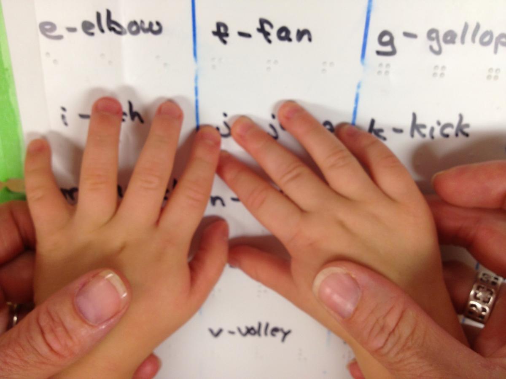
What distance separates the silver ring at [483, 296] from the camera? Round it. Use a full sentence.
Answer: The camera is separated from the silver ring at [483, 296] by 6 inches.
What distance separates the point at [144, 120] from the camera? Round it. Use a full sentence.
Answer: The camera is separated from the point at [144, 120] by 6 inches.
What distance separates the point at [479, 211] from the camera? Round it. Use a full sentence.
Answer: The camera is separated from the point at [479, 211] by 6 inches.
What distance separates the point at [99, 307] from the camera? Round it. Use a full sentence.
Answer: The camera is separated from the point at [99, 307] by 5 inches.
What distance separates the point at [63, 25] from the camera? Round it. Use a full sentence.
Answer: The camera is separated from the point at [63, 25] by 6 inches.
